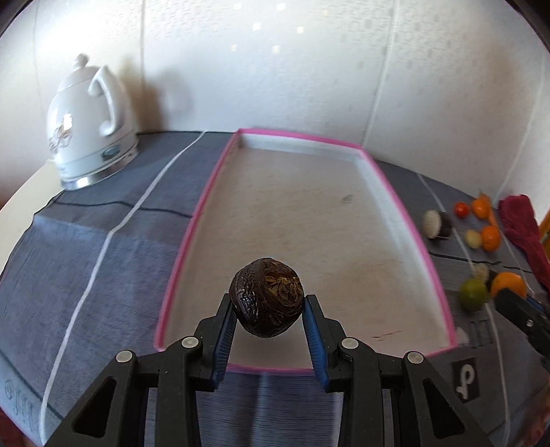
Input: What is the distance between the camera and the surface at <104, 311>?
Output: About 0.119 m
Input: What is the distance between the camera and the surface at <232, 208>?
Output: About 0.212 m
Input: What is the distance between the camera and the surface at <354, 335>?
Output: About 0.132 m
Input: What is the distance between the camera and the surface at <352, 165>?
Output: About 0.318 m
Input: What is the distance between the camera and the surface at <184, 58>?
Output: About 0.266 m
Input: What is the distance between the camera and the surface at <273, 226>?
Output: About 0.200 m
